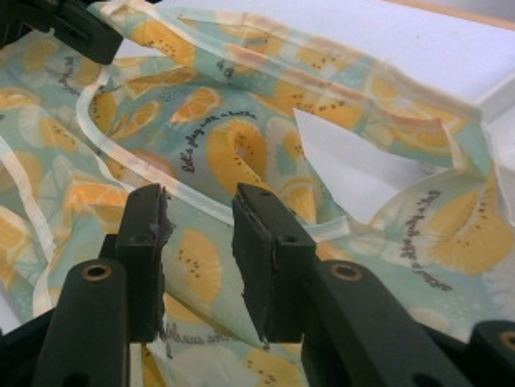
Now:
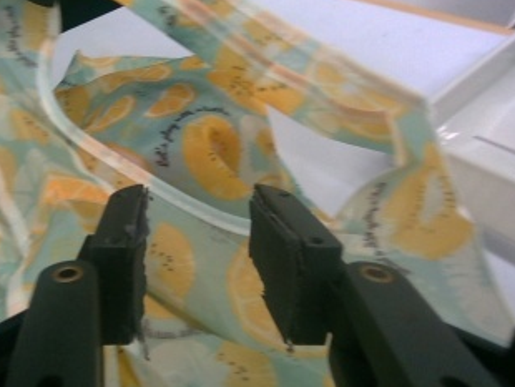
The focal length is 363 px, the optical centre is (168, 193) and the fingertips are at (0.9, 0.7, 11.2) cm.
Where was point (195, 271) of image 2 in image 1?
[222, 277]
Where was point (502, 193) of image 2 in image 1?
out of view
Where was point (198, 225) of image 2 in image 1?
[225, 230]
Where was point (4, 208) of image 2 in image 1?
[29, 213]
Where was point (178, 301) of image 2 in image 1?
[205, 307]
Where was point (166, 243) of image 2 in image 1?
[194, 249]
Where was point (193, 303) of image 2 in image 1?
[220, 309]
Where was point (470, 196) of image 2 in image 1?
[514, 206]
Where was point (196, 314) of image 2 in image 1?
[223, 321]
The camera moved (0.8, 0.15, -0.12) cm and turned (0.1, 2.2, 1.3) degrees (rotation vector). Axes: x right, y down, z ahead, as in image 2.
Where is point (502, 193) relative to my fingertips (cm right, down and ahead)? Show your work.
Match in image 1: out of view, so can't triangulate
Depth ≈ 18.2 cm
Right of the camera ≈ 16.9 cm
Down from the camera ≈ 0.0 cm
Offset = (right, down, depth) - fingertips = (16.9, 0.0, 18.2) - (0.9, 0.7, 11.2) = (16.0, -0.7, 7.0) cm
Would the fingertips close on that exact spot? no
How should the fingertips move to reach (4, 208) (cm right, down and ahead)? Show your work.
Match in image 1: (29, 213)
Lens distortion: small, but the point shifts too little to triangulate reliably
Depth ≈ 20.8 cm
Right of the camera = (x - centre x) × depth / focal length = (4 - 168) × 20.8 / 363 = -9.4 cm
Down from the camera = (y - centre y) × depth / focal length = (208 - 193) × 20.8 / 363 = 0.9 cm
Offset = (right, down, depth) - fingertips = (-9.4, 0.9, 20.8) - (0.9, 0.7, 11.2) = (-10.3, 0.2, 9.6) cm
Would the fingertips close on that exact spot? no
